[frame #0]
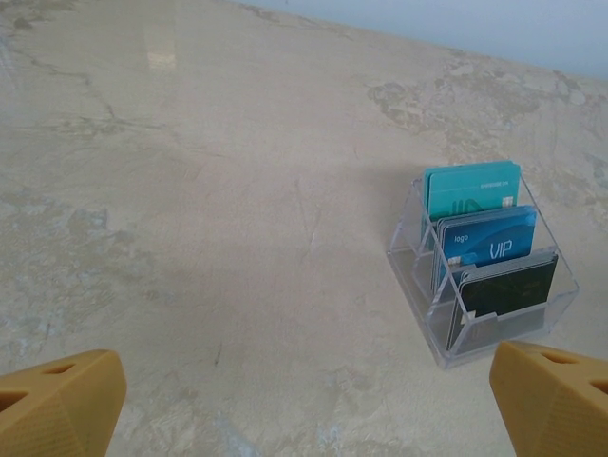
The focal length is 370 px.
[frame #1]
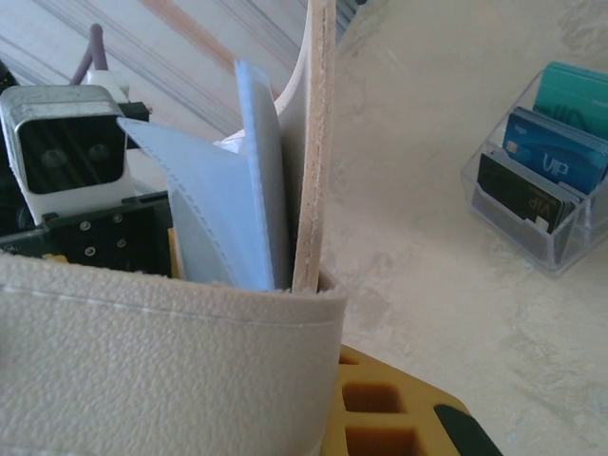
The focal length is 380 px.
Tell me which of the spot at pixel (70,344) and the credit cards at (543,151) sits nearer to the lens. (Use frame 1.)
spot at pixel (70,344)
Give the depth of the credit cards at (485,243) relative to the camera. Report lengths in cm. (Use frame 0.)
26.1
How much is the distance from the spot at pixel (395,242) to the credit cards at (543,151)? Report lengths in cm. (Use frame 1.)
17.1
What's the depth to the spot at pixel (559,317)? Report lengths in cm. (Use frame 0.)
27.5
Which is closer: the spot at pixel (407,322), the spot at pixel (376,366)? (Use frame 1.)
spot at pixel (376,366)
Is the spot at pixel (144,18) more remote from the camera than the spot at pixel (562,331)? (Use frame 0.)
Yes.
